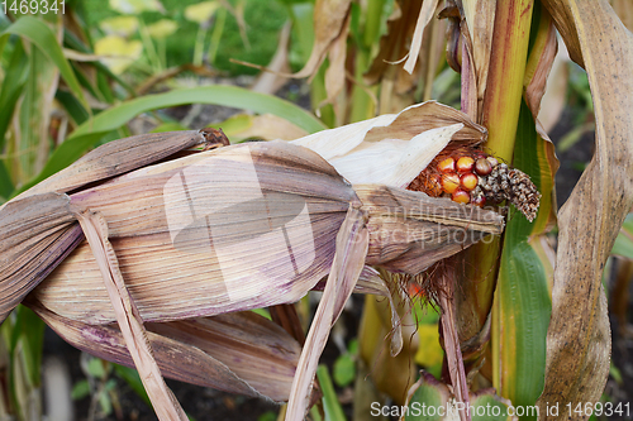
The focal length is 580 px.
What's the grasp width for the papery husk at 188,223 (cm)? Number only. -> 6.6
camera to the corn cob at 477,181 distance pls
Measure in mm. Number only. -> 254
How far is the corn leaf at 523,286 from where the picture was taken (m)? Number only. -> 0.314
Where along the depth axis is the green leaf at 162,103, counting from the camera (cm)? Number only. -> 36.7
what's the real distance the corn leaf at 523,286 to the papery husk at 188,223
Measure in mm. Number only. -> 184
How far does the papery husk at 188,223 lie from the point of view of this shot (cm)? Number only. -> 24.0
